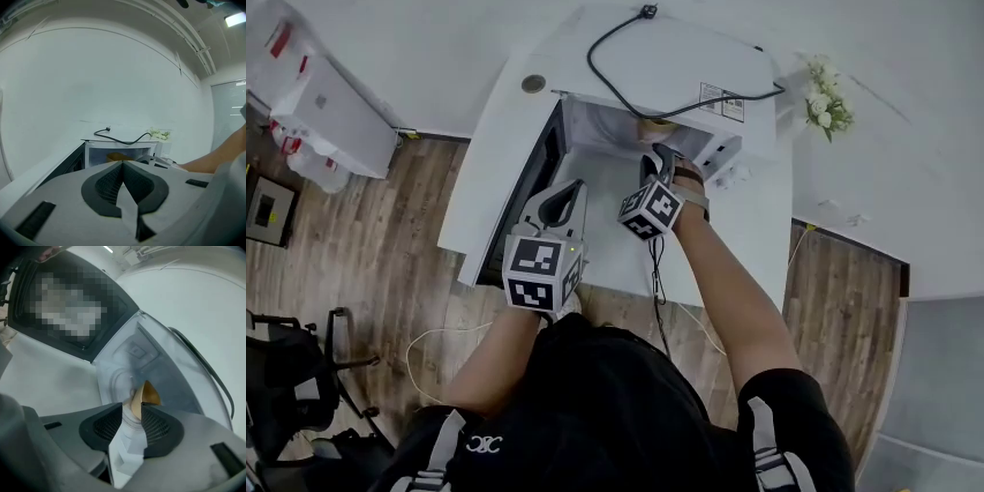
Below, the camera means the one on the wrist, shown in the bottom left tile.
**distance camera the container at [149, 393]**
0.349 metres

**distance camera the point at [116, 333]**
0.203 metres

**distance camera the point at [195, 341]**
0.284 metres

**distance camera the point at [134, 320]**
0.181 metres

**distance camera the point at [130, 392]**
0.276 metres

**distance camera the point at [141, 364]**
0.415 metres

